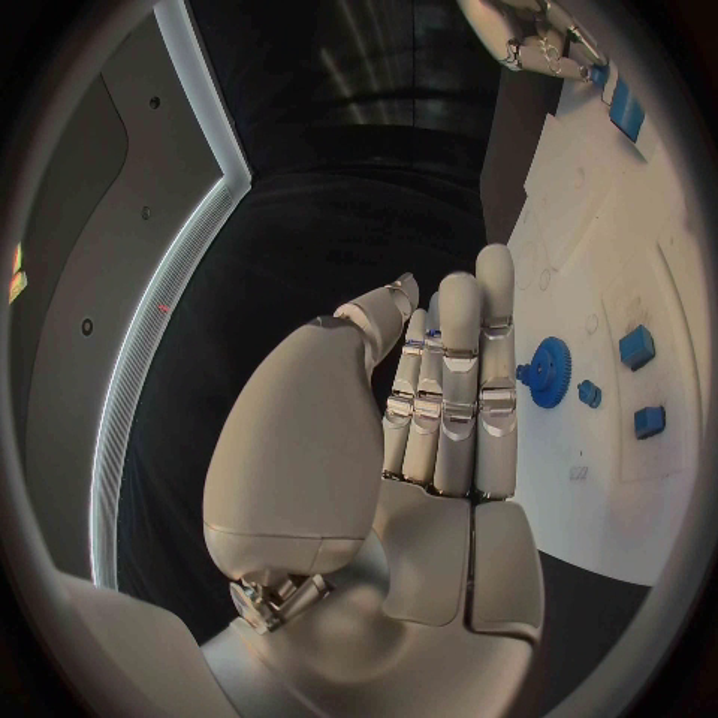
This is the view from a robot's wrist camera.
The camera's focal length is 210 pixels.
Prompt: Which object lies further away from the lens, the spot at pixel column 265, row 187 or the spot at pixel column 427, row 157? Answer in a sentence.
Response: Looking at the spot at pixel column 265, row 187 and the spot at pixel column 427, row 157, the one further back is the spot at pixel column 265, row 187.

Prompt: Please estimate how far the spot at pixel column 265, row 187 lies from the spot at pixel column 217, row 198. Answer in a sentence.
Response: A straight line from the spot at pixel column 265, row 187 to the spot at pixel column 217, row 198 would be 36.7cm long.

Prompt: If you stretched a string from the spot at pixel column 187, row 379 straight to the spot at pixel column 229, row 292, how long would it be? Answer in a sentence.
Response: The actual distance between the spot at pixel column 187, row 379 and the spot at pixel column 229, row 292 is close to 43.2cm.

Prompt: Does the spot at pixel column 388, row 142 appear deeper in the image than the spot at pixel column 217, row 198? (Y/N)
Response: N

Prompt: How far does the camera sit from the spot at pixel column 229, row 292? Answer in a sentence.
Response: The spot at pixel column 229, row 292 lies at roughly 91.8cm from the camera.

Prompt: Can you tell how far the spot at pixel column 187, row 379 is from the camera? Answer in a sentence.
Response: Along the camera's viewing axis, the spot at pixel column 187, row 379 is 82.9cm out.

